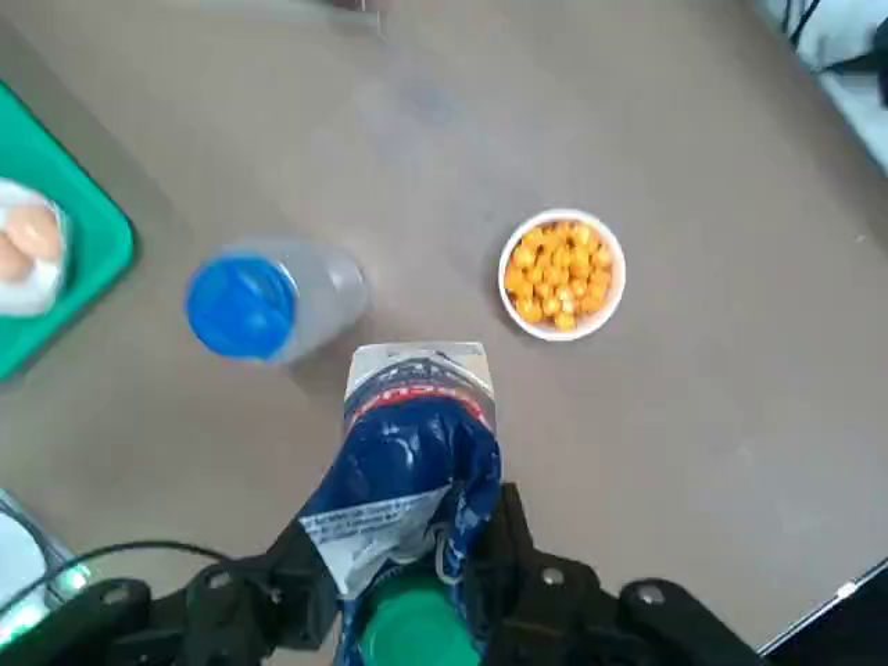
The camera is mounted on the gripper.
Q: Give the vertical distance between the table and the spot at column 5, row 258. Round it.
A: 5 centimeters
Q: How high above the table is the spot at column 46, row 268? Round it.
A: 4 centimeters
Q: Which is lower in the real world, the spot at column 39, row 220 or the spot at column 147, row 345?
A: The spot at column 147, row 345
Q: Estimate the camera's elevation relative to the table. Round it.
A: 56 centimeters
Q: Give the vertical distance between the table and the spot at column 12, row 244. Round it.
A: 4 centimeters
